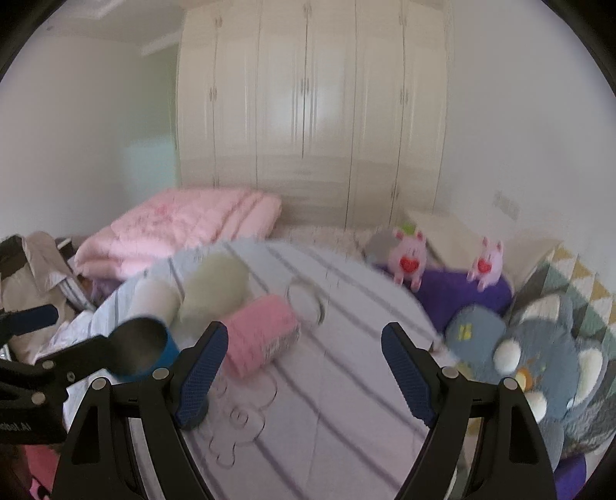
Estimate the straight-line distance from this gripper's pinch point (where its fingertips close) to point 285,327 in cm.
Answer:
12.1

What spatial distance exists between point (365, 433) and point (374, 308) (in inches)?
7.60

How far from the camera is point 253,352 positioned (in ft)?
0.717

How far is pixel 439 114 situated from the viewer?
1.428 metres

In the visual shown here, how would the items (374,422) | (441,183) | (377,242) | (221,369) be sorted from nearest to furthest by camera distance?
(374,422), (221,369), (377,242), (441,183)

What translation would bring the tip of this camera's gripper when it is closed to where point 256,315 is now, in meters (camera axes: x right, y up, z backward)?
(-0.050, -0.018, -0.112)

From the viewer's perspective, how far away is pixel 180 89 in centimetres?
151.8

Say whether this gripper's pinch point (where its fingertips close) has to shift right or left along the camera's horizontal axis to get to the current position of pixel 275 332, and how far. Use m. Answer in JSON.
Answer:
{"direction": "left", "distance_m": 0.030}

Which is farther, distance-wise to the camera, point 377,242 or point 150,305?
point 377,242

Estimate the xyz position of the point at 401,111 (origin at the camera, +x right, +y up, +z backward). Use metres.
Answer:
(0.781, 1.217, -1.492)

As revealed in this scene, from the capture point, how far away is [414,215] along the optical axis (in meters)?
1.484

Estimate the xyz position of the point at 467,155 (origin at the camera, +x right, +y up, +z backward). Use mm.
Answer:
(1133, 744, -1222)

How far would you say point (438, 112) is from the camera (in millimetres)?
1420

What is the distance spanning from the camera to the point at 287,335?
0.245 m

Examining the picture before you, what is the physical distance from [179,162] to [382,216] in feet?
6.355

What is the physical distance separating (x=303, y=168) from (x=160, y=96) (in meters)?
2.409

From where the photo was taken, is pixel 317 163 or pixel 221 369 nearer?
pixel 221 369

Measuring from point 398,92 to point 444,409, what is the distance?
6.820ft

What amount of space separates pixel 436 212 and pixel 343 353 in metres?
1.939

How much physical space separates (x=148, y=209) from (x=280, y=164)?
3.639ft

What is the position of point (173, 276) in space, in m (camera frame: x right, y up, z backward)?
(-0.239, -0.024, -0.391)

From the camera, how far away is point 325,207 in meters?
1.986

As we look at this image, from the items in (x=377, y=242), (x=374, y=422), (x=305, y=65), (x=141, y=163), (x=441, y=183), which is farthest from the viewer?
(x=141, y=163)

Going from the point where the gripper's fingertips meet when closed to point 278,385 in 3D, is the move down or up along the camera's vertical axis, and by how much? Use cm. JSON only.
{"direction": "down", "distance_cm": 9.4}

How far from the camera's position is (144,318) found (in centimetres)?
16.2

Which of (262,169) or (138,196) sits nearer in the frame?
(262,169)

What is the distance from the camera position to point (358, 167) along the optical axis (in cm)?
178.6
